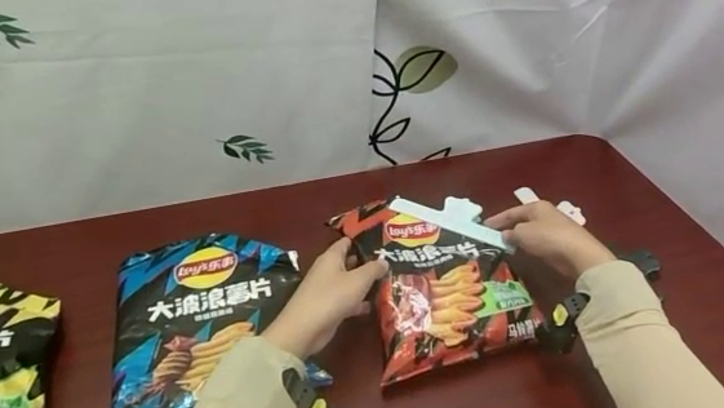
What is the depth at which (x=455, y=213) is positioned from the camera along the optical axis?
2.127 feet

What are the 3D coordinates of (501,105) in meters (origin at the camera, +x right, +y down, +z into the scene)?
(0.187, -0.146, 0.771)

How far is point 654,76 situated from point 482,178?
0.263 metres

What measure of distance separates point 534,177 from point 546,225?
0.290 m

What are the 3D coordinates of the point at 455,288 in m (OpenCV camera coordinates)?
(0.088, 0.086, 0.555)

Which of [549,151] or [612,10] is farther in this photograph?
[549,151]

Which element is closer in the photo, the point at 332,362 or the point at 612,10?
the point at 332,362

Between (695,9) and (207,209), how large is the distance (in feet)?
2.281

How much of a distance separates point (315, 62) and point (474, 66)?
204 mm

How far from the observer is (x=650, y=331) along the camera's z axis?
0.425 meters

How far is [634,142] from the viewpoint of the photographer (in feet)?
2.541

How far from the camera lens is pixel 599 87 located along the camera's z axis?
2.534ft

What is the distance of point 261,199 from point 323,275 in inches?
14.90

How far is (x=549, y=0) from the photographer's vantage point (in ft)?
2.117

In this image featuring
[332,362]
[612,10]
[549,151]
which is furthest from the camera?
[549,151]

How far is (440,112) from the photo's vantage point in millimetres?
751

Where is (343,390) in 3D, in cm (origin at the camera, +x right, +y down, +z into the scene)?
(-1.4, 18.2, 55.5)

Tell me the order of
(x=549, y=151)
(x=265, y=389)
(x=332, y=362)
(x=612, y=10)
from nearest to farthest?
(x=265, y=389) → (x=332, y=362) → (x=612, y=10) → (x=549, y=151)

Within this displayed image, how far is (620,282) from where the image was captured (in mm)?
452

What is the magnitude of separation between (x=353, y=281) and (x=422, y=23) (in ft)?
1.141

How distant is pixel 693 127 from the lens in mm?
653

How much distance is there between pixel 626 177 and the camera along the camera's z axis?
2.576 feet
